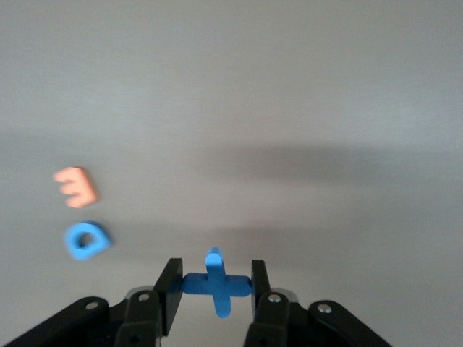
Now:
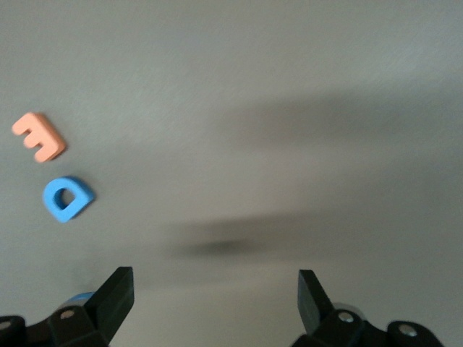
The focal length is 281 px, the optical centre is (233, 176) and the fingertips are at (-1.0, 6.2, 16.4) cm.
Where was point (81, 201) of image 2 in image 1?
[99, 245]
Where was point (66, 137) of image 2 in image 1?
[99, 190]
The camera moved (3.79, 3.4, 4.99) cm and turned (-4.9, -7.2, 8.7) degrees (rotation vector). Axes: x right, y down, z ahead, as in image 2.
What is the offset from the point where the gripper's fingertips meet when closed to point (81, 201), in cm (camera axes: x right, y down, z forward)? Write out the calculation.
In image 1: (99, 245)
Lens distortion: small
With the camera's turn undone = (99, 245) rotated by (4.9, 7.2, -8.7) degrees = (151, 233)
Parallax in x = 151 − 81 = 70 px
Pixels from centre = 151 − 233 = -82 px
Depth = (focal length × move right − pixels from centre × move ahead) ÷ parallax = (281 × 3.79 − (-82) × 4.99) ÷ 70 = (1064.99 − (-409.18)) ÷ 70 = 1474.17 ÷ 70 = 21.1 cm
Right of the camera = (x − centre x) × depth ÷ focal length = (81 − 233) × 21.1 ÷ 281 = -11.4 cm
Down from the camera = (y − centre y) × depth ÷ focal length = (201 − 176) × 21.1 ÷ 281 = 1.9 cm
From the fingertips = (right, down, depth) − fingertips = (-11.4, 1.9, 21.1) − (-1.0, 6.2, 16.4) = (-10.4, -4.3, 4.7) cm
Is that point where the fingertips would close? no
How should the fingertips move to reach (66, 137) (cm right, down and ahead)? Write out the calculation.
In image 1: (99, 190)
Lens distortion: small
With the camera's turn undone = (99, 190) rotated by (4.9, 7.2, -8.7) degrees = (142, 182)
Parallax in x = 142 − 66 = 76 px
Pixels from centre = 142 − 233 = -91 px
Depth = (focal length × move right − pixels from centre × move ahead) ÷ parallax = (281 × 3.79 − (-91) × 4.99) ÷ 76 = (1064.99 − (-454.09)) ÷ 76 = 1519.08 ÷ 76 = 20.0 cm
Right of the camera ≈ -12.1 cm
Down from the camera ≈ -2.8 cm
From the fingertips = (right, down, depth) − fingertips = (-12.1, -2.8, 20.0) − (-1.0, 6.2, 16.4) = (-11.1, -9.0, 3.6) cm
Is that point where the fingertips would close? no
